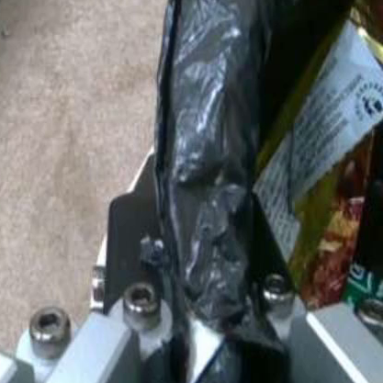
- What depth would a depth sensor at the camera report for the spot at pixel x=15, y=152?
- 0.521 metres.
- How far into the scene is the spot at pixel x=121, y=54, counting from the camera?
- Maybe 0.591 metres.
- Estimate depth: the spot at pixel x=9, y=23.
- I'd say 0.616 metres.
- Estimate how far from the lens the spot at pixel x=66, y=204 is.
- Looks like 0.493 metres.
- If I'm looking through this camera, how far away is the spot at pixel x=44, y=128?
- Maybe 0.538 metres.
